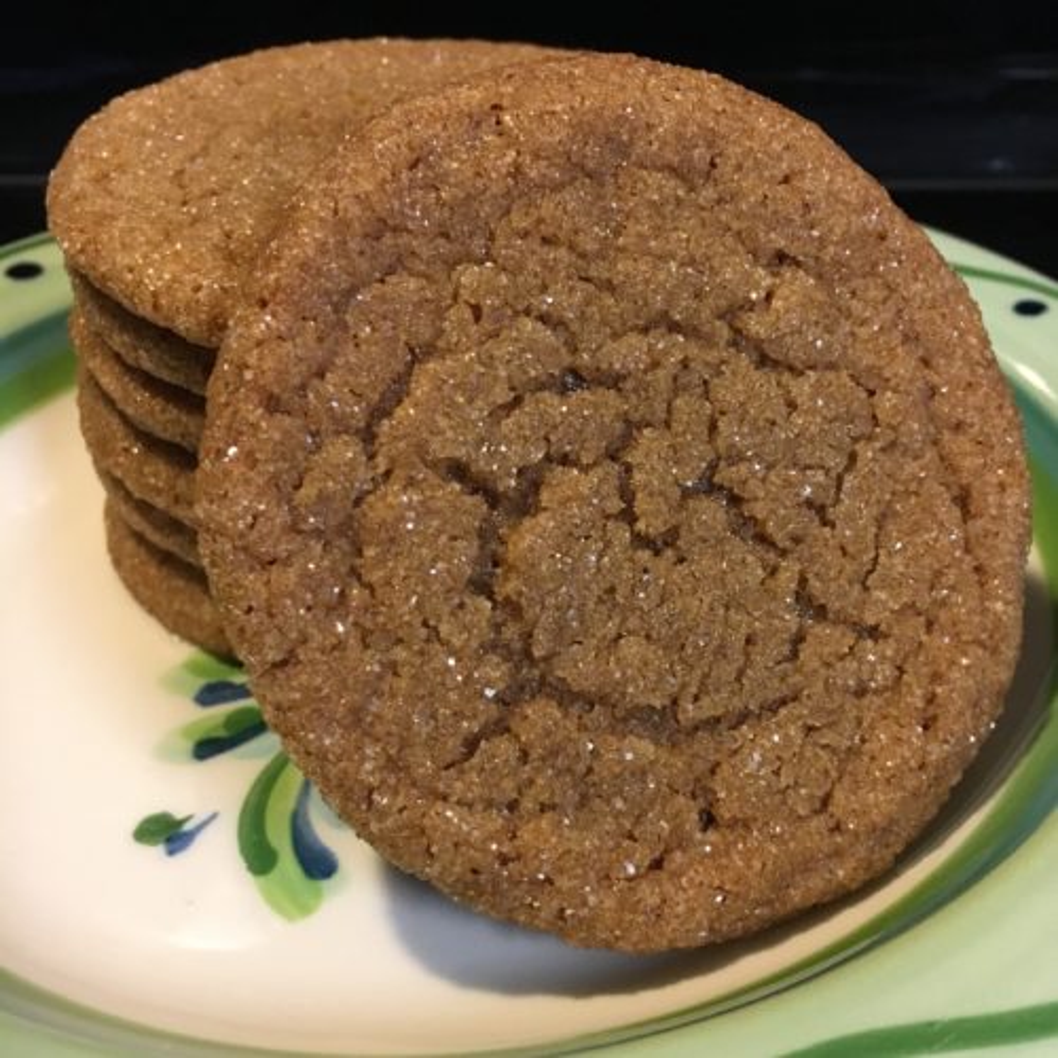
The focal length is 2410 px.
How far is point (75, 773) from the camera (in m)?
0.237
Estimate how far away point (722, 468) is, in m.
0.209
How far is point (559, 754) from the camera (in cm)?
20.6
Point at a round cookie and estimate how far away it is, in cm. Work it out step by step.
Location: (616, 502)
Opposite edges: (451, 89), (781, 915)
Size in pixels = sqrt((781 - 451)^2 + (915 - 89)^2) = 889 px
Actual size ≈ 7.6 cm
Distance from the camera = focal length * actual size / size in pixels = 2410 * 7.6 / 889 = 20.6 cm
